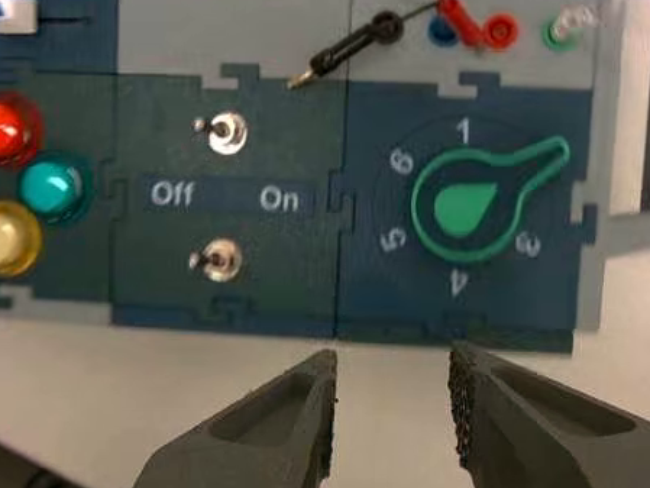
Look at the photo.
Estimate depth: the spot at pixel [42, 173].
Estimated at 0.266 m.

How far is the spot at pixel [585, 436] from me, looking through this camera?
0.085 m or so.

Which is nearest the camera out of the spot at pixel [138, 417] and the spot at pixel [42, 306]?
The spot at pixel [42, 306].

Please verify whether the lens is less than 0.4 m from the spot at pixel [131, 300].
Yes.

